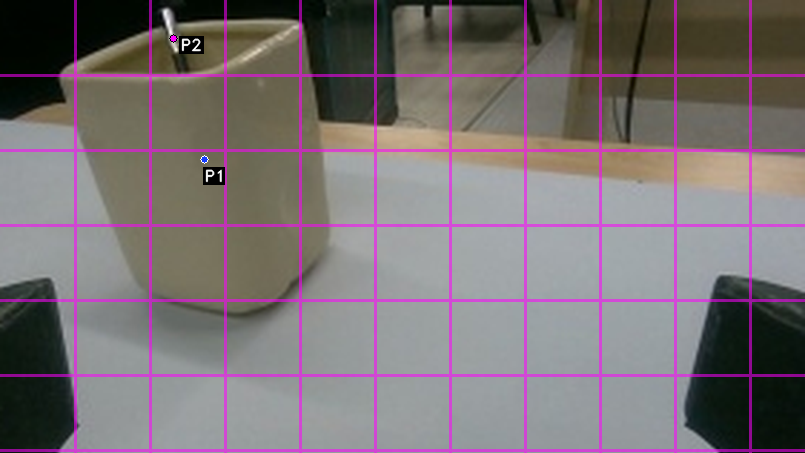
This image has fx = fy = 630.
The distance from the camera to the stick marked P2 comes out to 27.9 cm.
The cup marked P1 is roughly 9.6 cm across.
